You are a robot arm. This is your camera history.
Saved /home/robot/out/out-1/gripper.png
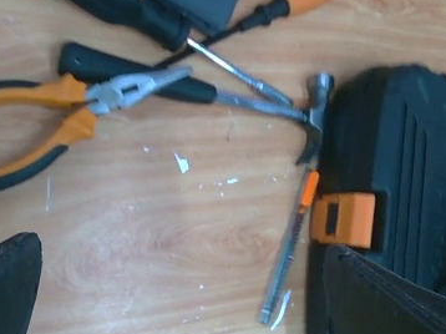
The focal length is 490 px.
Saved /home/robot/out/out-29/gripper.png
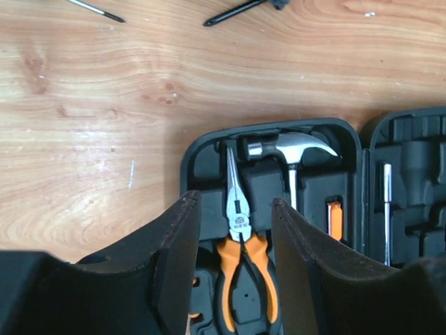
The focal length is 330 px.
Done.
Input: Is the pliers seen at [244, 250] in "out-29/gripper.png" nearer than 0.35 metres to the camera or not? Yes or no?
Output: Yes.
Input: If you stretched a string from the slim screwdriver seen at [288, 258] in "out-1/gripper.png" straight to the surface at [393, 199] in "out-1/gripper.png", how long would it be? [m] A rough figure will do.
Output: About 0.09 metres.
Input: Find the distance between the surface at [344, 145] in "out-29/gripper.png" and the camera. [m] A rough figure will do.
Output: About 0.26 metres.
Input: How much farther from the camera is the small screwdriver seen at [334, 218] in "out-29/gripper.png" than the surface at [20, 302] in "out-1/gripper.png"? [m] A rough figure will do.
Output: 0.14 metres.
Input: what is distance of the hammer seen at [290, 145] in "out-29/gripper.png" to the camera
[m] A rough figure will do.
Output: About 0.25 metres.
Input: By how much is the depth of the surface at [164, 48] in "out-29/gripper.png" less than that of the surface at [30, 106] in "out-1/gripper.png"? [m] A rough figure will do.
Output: 0.04 metres.
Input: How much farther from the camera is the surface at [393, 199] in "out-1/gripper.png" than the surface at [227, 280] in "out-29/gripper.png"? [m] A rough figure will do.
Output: 0.09 metres.
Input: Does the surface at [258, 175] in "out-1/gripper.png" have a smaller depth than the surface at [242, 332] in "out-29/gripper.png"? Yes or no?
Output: No.
